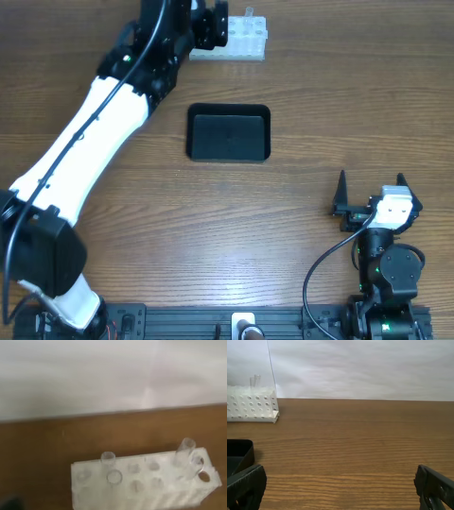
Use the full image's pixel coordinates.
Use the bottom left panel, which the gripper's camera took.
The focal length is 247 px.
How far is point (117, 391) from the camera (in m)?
0.424
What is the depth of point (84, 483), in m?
0.291
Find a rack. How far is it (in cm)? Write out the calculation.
Position in the image: (144, 488)
Edges: (71, 492), (214, 468)
Span in the image = sqrt((214 - 71)^2 + (492 - 468)^2) = 145 px
Physical span: about 18.2 cm
Distance = focal length * physical span / span in the image = 247 * 18.2 / 145 = 31.0 cm
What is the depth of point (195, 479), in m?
0.311
